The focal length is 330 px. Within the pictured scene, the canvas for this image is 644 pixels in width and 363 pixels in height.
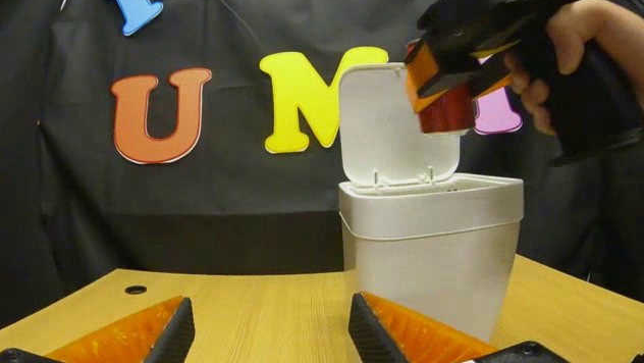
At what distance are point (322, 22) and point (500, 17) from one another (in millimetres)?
792

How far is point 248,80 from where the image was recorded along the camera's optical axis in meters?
0.78

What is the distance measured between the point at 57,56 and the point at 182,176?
2.027 feet

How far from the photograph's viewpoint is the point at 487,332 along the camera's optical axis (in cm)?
31.8

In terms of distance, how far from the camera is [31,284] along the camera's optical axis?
1.882ft

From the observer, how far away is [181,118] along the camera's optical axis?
29.77 inches

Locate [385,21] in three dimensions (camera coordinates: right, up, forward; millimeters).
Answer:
(203, 519, 836)

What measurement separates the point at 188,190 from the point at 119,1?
0.72 metres

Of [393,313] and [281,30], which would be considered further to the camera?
[281,30]

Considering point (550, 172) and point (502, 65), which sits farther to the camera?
point (550, 172)

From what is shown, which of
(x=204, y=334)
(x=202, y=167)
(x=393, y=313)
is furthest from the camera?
(x=202, y=167)

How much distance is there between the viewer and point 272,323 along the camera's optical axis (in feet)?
1.57

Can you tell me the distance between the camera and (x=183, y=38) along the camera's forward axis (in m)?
0.76

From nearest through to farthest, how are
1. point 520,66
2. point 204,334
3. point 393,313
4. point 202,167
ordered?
point 393,313 → point 520,66 → point 204,334 → point 202,167

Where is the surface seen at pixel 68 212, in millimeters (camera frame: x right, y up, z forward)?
(-694, -108, 703)

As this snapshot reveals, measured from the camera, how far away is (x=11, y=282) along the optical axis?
1.665 feet

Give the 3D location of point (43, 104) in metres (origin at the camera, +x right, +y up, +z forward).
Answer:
(-0.811, 0.255, 0.675)

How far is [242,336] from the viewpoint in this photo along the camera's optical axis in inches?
16.92

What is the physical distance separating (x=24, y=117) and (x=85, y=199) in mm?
331

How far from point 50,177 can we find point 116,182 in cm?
22.6

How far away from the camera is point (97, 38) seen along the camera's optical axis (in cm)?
70.7

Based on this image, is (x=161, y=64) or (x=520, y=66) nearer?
(x=520, y=66)

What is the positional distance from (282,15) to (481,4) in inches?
31.64
